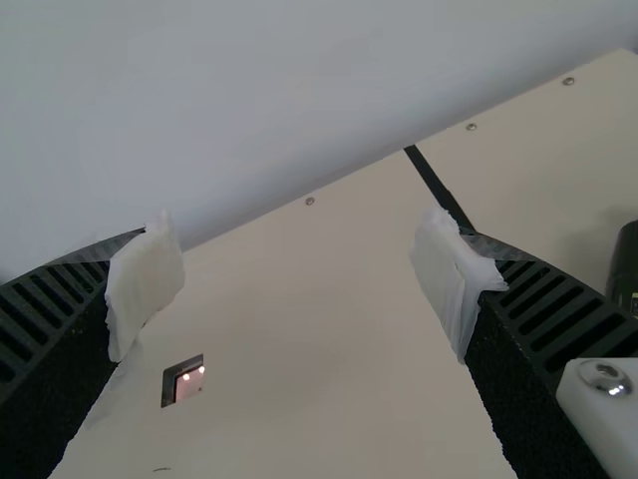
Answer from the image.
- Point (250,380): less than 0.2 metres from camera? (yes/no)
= No
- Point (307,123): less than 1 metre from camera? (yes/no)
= Yes
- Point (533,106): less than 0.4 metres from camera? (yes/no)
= No
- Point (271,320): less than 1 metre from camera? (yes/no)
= Yes
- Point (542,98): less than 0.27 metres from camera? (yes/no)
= No
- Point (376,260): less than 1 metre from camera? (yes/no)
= Yes
